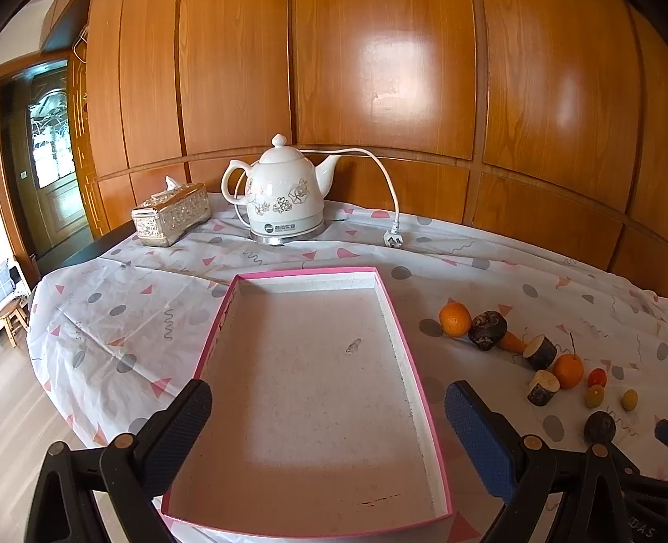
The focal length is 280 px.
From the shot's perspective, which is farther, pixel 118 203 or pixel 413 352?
pixel 118 203

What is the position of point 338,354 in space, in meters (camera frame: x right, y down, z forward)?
(0.005, 0.082, 0.266)

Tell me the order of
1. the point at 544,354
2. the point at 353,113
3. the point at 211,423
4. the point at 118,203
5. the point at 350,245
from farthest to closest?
the point at 118,203 → the point at 353,113 → the point at 350,245 → the point at 544,354 → the point at 211,423

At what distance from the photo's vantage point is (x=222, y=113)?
592 millimetres

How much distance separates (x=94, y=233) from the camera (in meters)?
1.884

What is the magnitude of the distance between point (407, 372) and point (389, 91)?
1.611 ft

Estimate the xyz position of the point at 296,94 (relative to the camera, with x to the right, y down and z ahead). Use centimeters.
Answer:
(-7.8, -39.0, 51.9)

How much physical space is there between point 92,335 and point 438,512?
454 mm

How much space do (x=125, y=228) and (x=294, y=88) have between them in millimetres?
630

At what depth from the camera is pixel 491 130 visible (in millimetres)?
412

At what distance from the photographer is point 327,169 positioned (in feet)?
1.604

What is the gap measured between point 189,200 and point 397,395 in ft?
1.921

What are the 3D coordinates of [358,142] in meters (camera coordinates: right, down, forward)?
(0.050, -0.263, 0.526)

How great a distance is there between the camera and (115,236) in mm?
628

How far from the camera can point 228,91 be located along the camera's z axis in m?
0.555

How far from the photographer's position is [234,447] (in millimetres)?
177

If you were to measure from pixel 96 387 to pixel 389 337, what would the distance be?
13.53 inches

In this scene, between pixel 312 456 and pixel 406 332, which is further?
pixel 406 332

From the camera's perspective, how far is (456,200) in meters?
0.506

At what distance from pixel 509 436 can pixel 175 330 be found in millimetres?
348

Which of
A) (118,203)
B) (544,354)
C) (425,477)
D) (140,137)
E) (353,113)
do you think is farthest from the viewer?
(118,203)

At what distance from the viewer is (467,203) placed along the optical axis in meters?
0.503

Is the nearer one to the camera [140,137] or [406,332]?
[406,332]
